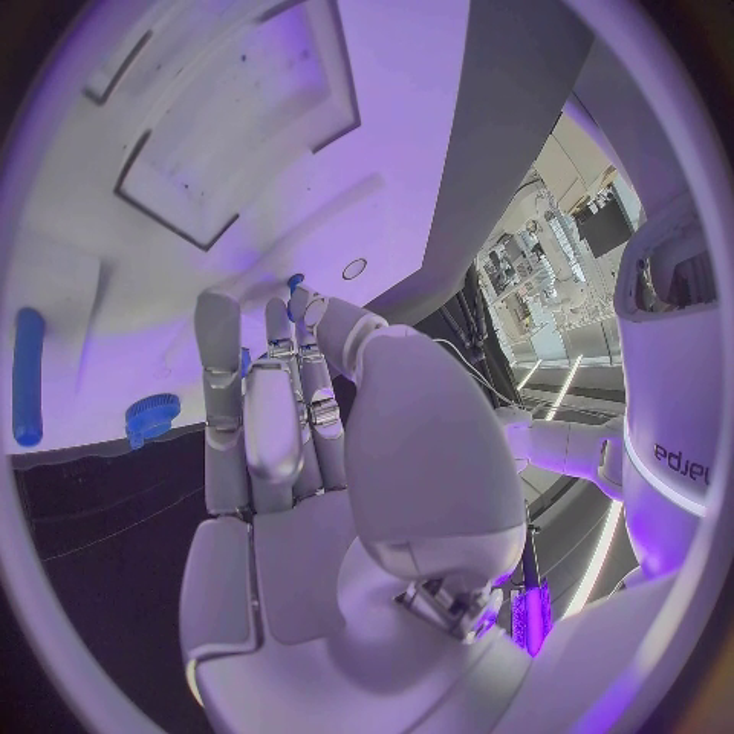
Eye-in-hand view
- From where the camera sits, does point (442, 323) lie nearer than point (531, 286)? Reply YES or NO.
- YES
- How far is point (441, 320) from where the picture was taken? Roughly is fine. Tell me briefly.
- Roughly 685mm from the viewpoint.
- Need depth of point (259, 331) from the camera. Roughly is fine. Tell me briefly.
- 162mm.
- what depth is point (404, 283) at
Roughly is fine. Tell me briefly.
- About 280mm.
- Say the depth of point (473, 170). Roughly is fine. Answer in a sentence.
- I'd say 126mm.
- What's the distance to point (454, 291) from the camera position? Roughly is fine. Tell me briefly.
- Approximately 561mm.
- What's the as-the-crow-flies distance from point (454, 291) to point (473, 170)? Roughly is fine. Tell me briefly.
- 476mm
